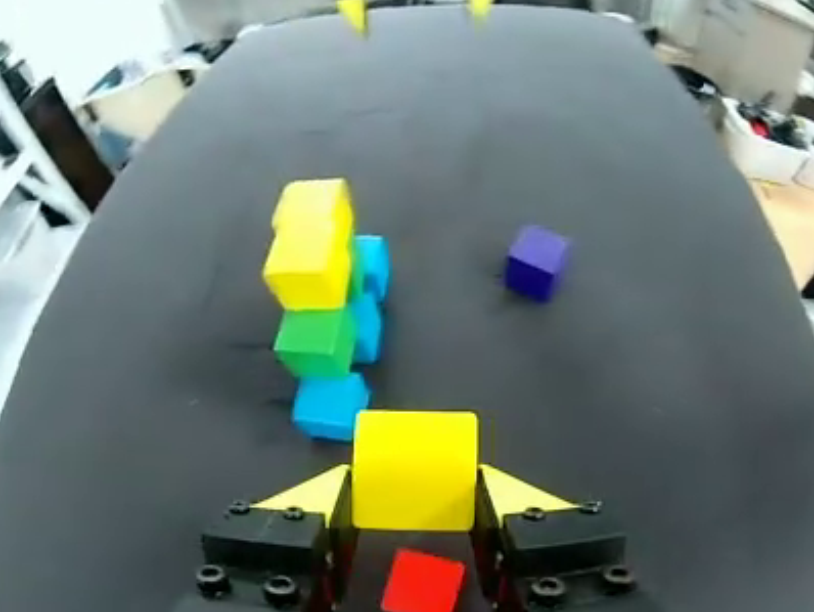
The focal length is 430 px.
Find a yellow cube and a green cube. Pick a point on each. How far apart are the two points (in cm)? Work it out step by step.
Yellow cube: at (414, 457), depth ≈ 10.8 cm
Green cube: at (313, 340), depth ≈ 19.5 cm
Difference across the image ≈ 5.2 cm
Depth difference = 19.5 - 10.8 = 8.7 cm
Straight-line distance = sqrt(difference across the image^2 + depth difference^2) = sqrt(5.2^2 + 8.7^2) = 10.1 cm
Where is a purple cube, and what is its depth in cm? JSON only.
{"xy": [536, 258], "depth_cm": 24.6}
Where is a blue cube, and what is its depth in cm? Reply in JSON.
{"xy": [326, 406], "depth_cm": 20.8}
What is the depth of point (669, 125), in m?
0.367
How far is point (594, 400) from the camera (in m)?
0.227
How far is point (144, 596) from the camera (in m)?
0.176
